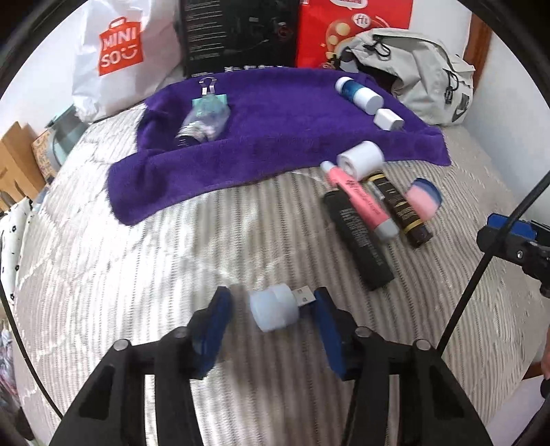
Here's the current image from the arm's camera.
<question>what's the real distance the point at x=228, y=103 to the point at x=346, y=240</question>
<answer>around 23.5 centimeters</answer>
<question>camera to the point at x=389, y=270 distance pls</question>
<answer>around 12.3 centimeters</answer>
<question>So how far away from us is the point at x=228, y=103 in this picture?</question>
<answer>around 23.8 centimeters</answer>
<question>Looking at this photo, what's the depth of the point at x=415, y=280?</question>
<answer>around 12.9 centimeters</answer>
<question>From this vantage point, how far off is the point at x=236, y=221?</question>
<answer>around 15.3 centimeters</answer>
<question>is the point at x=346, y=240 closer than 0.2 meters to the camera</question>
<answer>yes</answer>
